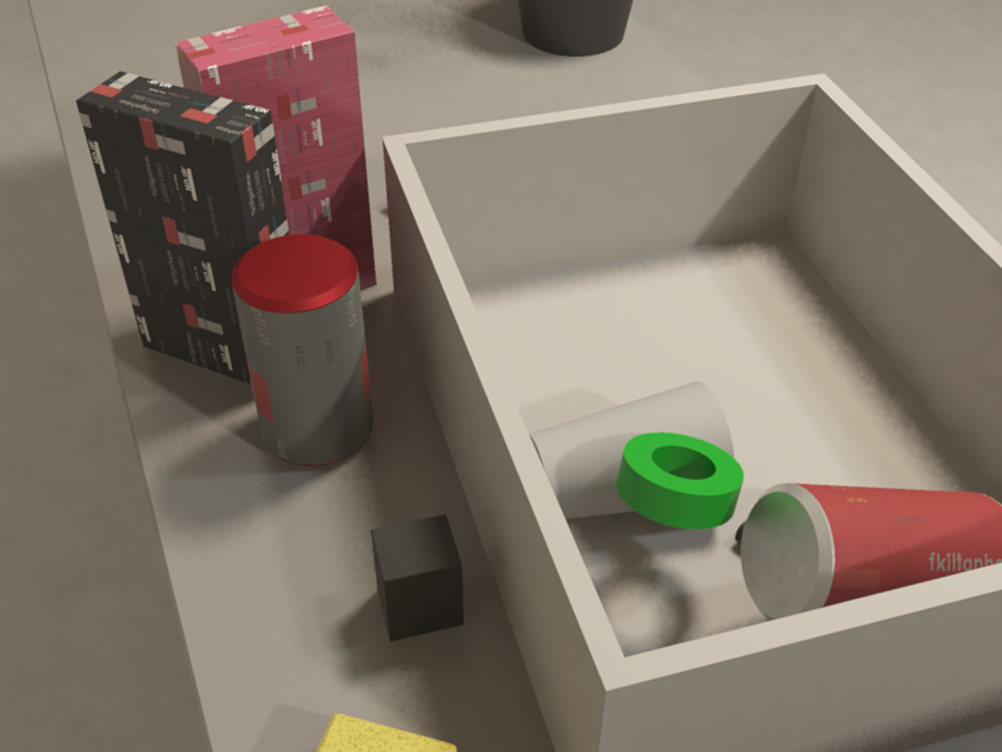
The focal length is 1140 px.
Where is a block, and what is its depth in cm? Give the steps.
Position in the image: (418, 577)
Edges: (407, 522), (431, 632)
Apparent size = sqrt((431 - 407)^2 + (632 - 522)^2) = 113 px
Actual size: about 5.8 cm
Depth = focal length * actual size / apparent size = 1140 * 5.8 / 113 = 58.5 cm
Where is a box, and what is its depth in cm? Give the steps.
Position in the image: (184, 208)
Edges: (167, 84), (249, 384)
Apparent size = sqrt((249 - 167)^2 + (384 - 84)^2) = 311 px
Actual size: about 18.6 cm
Depth = focal length * actual size / apparent size = 1140 * 18.6 / 311 = 68.2 cm
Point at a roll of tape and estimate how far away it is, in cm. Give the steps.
Position in the image: (676, 493)
Edges: (620, 466), (738, 495)
Apparent size = sqrt((738 - 620)^2 + (495 - 466)^2) = 122 px
Actual size: about 5.7 cm
Depth = focal length * actual size / apparent size = 1140 * 5.7 / 122 = 53.3 cm
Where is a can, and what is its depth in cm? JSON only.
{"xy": [860, 542], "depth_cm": 50.2}
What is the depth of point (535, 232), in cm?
76.5
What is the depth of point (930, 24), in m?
2.499
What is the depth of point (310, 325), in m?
0.585
